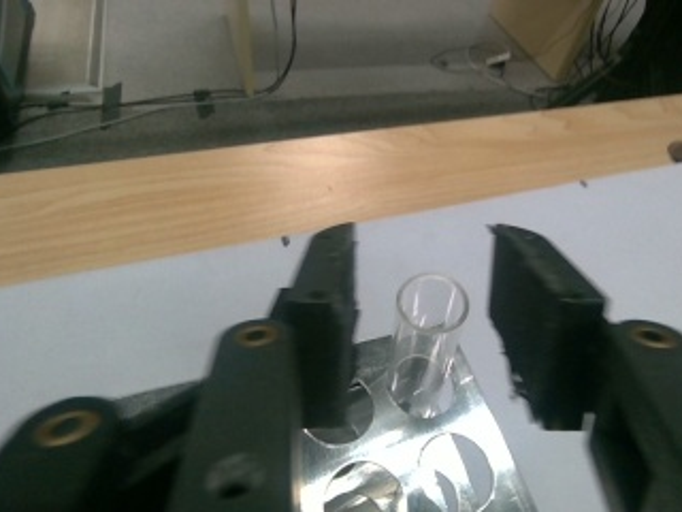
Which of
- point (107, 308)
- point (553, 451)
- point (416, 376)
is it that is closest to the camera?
point (416, 376)

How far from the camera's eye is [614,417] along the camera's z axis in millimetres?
65

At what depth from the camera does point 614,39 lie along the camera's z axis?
4.955 feet

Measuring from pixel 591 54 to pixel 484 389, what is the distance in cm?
182.6

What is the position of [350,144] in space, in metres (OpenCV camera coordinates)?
(0.008, -0.080, 0.332)

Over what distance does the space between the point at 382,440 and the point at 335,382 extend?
4.0 centimetres

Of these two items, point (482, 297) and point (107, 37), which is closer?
point (482, 297)

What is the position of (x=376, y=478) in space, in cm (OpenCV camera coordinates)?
(0.8, 5.2, 10.7)

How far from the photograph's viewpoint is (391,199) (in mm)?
299

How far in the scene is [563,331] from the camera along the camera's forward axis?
7.4 centimetres

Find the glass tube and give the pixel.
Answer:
(425, 342)

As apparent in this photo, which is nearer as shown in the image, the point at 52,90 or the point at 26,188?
the point at 26,188

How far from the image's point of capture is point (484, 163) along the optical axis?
33.1cm

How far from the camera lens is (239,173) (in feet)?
0.997

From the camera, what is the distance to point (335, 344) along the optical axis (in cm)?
8.0

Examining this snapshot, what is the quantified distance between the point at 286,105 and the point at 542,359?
149.9 cm

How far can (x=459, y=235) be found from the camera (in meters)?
0.257

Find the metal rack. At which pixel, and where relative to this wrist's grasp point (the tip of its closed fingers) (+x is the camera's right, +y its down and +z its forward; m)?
(425, 468), offset (0.002, 0.043, -0.003)

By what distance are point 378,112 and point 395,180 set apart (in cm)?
126.0
